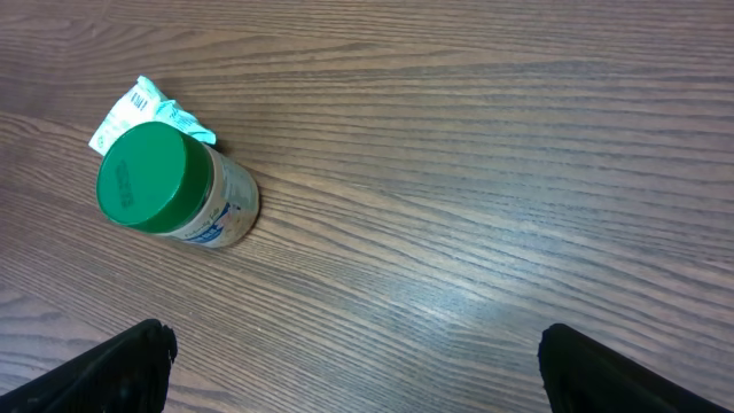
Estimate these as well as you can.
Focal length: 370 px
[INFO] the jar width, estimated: 6.1 centimeters
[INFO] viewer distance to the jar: 21.0 centimeters
